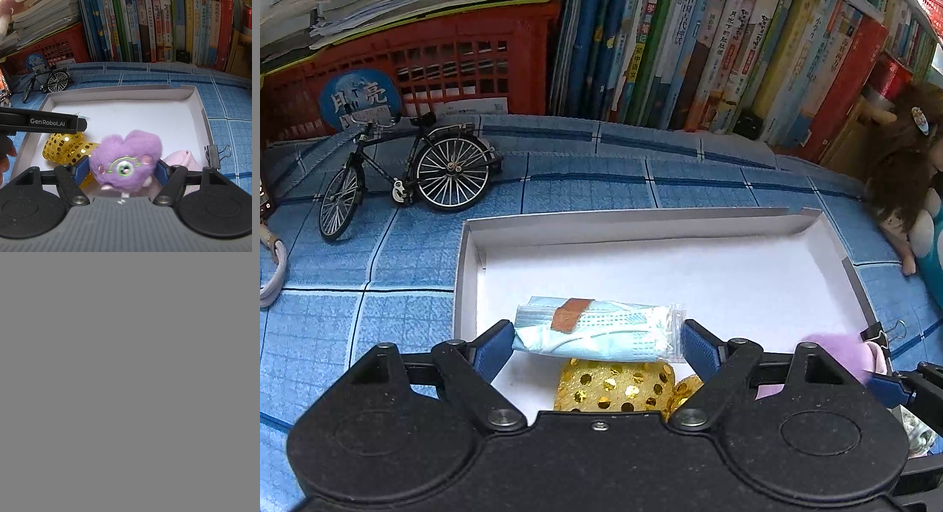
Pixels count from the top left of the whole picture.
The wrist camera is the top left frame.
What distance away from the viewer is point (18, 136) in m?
0.26

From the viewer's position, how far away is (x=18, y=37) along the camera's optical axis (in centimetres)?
24.7

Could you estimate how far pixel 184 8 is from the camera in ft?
0.77

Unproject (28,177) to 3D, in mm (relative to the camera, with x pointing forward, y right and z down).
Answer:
(70, -60, 33)

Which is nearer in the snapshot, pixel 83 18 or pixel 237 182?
pixel 237 182

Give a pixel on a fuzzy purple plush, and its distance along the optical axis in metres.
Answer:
[126, 155], 0.115 metres

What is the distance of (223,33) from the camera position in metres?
0.24

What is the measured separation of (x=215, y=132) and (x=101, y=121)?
0.649 feet

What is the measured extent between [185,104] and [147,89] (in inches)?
2.97

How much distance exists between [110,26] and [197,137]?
0.985 ft

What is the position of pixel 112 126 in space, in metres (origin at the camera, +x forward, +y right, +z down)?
(0.244, -0.022, 0.000)

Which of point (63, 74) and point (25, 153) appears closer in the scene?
point (25, 153)

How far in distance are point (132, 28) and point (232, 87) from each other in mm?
281

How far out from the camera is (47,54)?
334 mm

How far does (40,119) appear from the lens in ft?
0.37

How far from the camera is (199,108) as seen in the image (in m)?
0.21

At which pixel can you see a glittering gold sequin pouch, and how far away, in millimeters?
[65, 149], 194 millimeters

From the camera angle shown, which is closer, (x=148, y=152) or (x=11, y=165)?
(x=148, y=152)

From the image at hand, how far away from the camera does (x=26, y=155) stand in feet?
0.69
